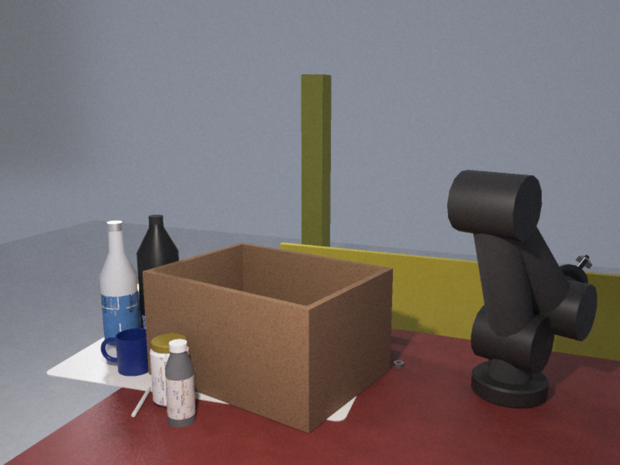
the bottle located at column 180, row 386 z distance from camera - 1.0 m
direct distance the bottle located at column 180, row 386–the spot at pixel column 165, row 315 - 0.2 m
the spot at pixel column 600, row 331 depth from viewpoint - 1.6 m
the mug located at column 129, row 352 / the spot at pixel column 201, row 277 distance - 0.2 m
